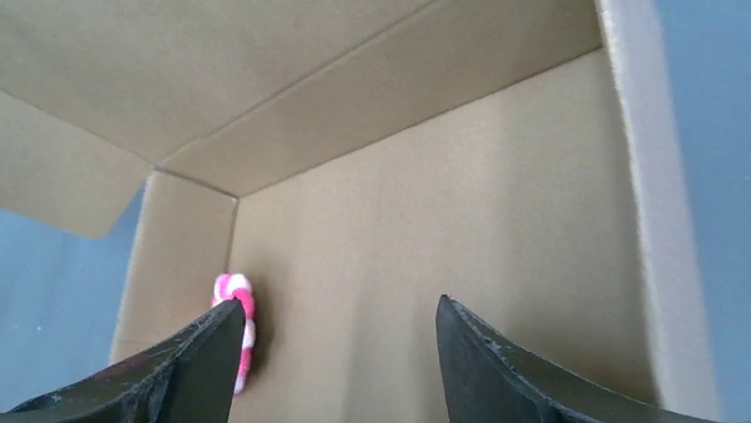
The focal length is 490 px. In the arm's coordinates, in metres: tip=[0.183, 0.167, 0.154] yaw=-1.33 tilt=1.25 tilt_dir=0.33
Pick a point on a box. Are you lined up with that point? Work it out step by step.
Box: pixel (374, 127)
Where the gripper would land if it went straight down: (407, 365)
Offset right in the picture ≈ -0.001 m
Offset up in the picture ≈ 0.108 m
Picture right, in the arm's axes = (cos(yaw), sin(yaw)) = (cos(-1.33), sin(-1.33)) = (0.238, -0.971)
Picture up, in the arm's axes = (-sin(yaw), cos(yaw)) = (0.971, 0.238)
Move = offset right × picture right + offset up × picture up = -0.001 × (0.238, -0.971) + 0.108 × (0.971, 0.238) = (0.105, 0.027) m
Target = tip + move = (0.183, 0.167) + (0.105, 0.027) = (0.288, 0.194) m
Length of the move = √(0.105² + 0.027²) = 0.108 m
Lined up (within 0.02 m)? 0.108 ≥ 0.02, so no
